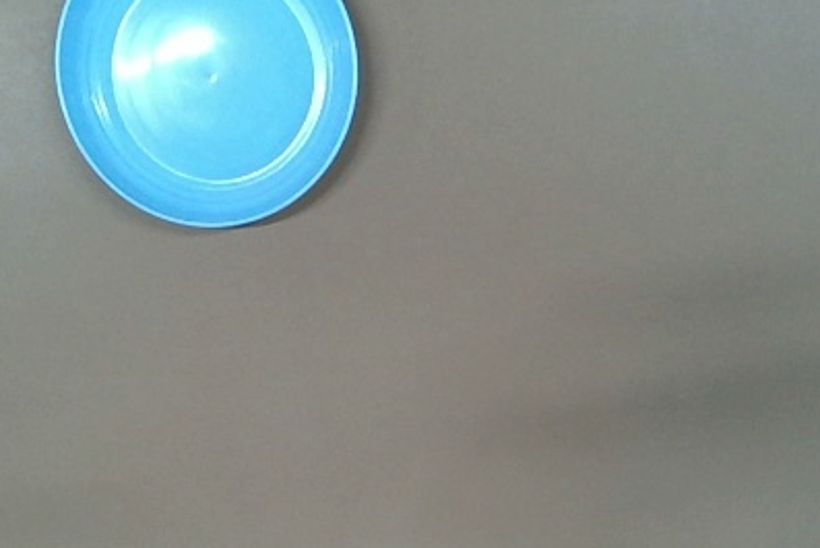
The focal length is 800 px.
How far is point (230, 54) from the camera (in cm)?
53.2
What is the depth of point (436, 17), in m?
0.526
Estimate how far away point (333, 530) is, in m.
0.622
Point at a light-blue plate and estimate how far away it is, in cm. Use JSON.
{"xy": [205, 42], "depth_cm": 53.0}
